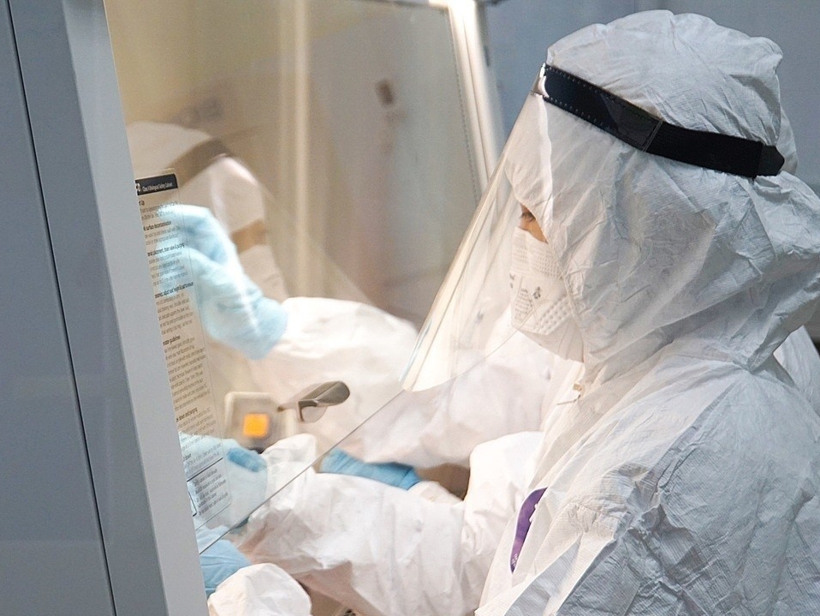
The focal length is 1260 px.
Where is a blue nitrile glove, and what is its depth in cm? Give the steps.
Pixel: (226, 284)
Edge pixels: (176, 205), (264, 355)
Size in pixels = √((264 − 176)² + (355 − 205)²) = 174 px
True size ≈ 13.4 cm
Distance from the camera = focal length × true size / size in pixels = 1260 × 13.4 / 174 = 97.0 cm
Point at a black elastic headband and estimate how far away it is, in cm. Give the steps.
Pixel: (656, 128)
Edge pixels: (537, 86), (777, 171)
Size in pixels = √((777 − 537)² + (171 − 86)²) = 255 px
True size ≈ 21.2 cm
Distance from the camera = focal length × true size / size in pixels = 1260 × 21.2 / 255 = 104.8 cm
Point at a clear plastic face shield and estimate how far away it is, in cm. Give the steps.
Pixel: (565, 222)
Edge pixels: (408, 385), (651, 114)
Size in pixels = √((651 − 408)² + (385 − 114)²) = 364 px
True size ≈ 32.6 cm
Distance from the camera = focal length × true size / size in pixels = 1260 × 32.6 / 364 = 112.8 cm
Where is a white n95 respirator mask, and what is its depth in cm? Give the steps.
Pixel: (542, 298)
Edge pixels: (516, 228), (566, 358)
Size in pixels = √((566 − 516)² + (358 − 228)²) = 139 px
True size ≈ 12.8 cm
Distance from the camera = focal length × true size / size in pixels = 1260 × 12.8 / 139 = 116.0 cm
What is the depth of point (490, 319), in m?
1.272
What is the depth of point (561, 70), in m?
1.109
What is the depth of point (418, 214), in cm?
133.5
